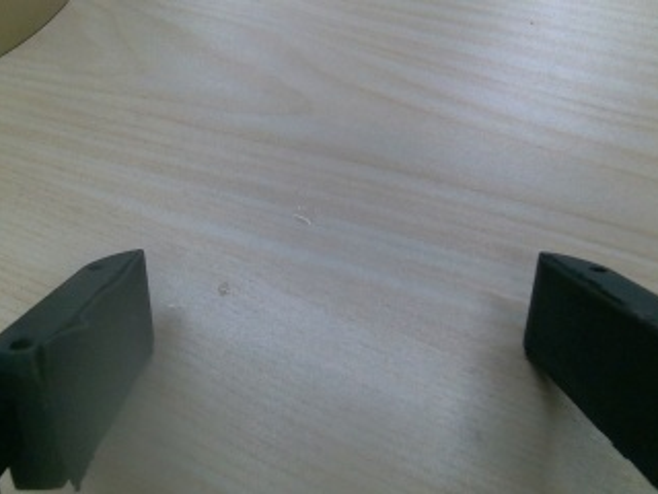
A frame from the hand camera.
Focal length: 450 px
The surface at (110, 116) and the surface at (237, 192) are 5 cm apart.
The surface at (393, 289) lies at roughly 12 cm from the camera.
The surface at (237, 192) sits 13 cm from the camera.
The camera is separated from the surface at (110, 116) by 14 cm.
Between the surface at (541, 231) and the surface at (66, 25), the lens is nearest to the surface at (541, 231).
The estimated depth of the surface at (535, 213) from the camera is 13 cm.
